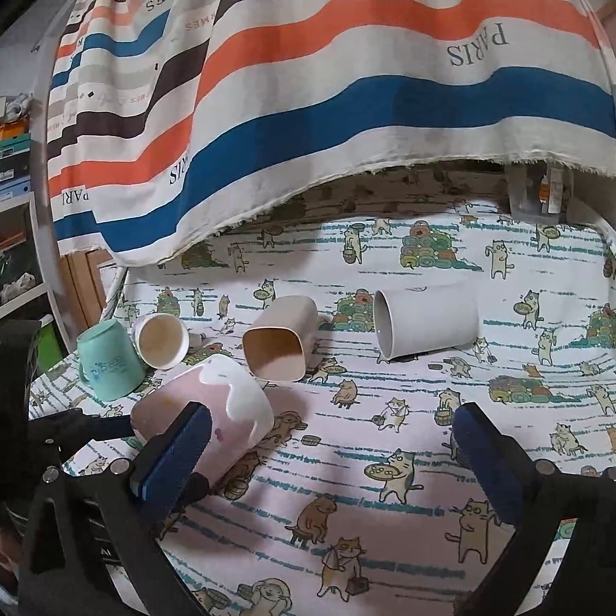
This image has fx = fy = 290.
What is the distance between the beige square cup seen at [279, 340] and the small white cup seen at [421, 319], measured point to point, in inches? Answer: Approx. 7.0 in
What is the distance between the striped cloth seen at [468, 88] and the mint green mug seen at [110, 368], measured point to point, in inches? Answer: Approx. 23.0 in
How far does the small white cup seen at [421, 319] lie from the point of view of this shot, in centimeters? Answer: Approx. 29.3 cm
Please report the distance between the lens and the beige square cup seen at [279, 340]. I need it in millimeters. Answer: Approx. 365 mm
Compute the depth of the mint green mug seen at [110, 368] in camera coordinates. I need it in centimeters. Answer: Approx. 28.5 cm
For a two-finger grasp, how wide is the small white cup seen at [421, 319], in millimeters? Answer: Approx. 71 mm
